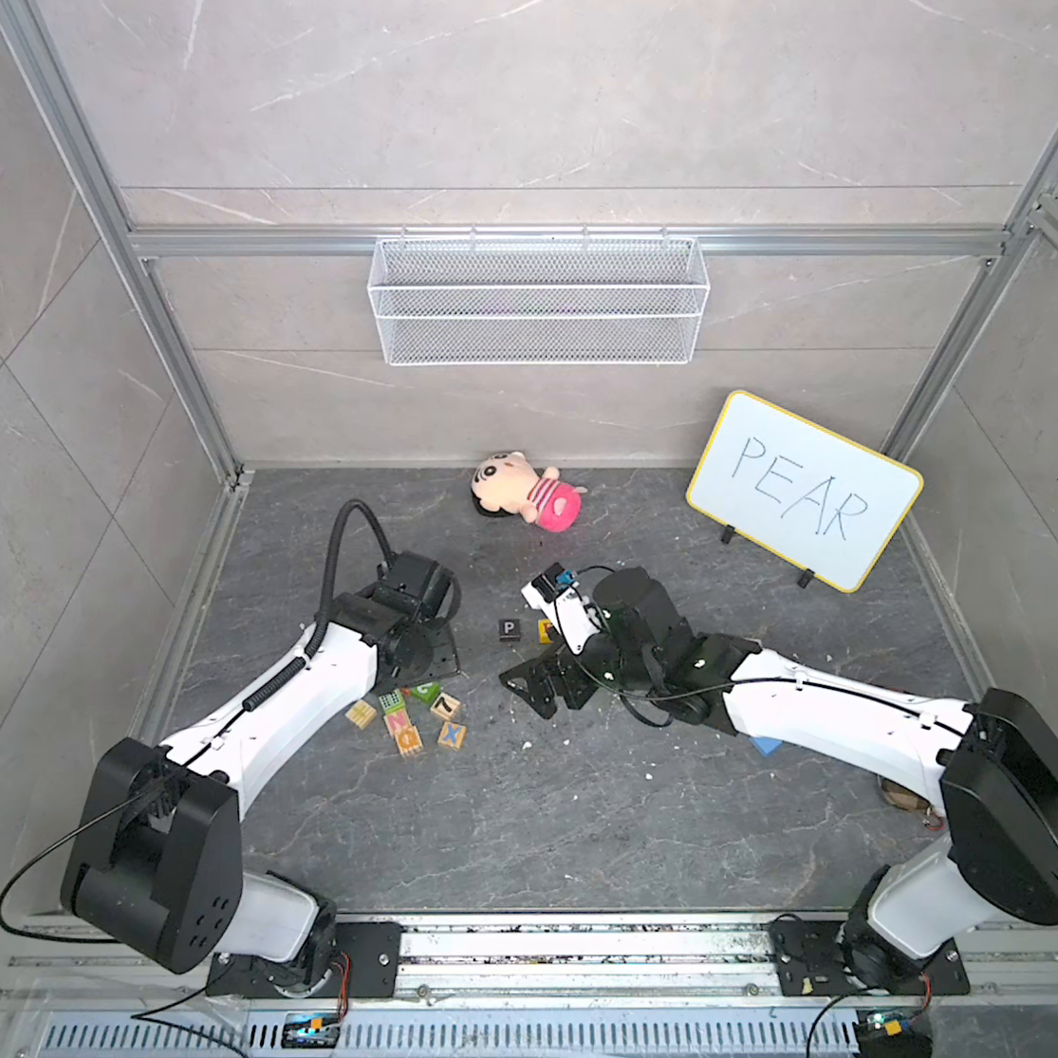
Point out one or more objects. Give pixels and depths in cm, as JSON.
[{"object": "yellow framed PEAR whiteboard", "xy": [836, 509], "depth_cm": 101.9}]
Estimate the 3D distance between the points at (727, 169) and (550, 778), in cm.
80.8
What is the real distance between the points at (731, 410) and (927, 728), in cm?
67.5
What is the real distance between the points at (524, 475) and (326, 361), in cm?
36.2
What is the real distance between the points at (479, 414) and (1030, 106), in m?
0.834
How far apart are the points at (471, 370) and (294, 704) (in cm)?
71.5
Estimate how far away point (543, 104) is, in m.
0.815
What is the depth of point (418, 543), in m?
1.140
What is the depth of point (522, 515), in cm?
110.9
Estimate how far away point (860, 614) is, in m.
1.044
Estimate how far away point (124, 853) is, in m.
0.449
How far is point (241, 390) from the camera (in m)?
1.148
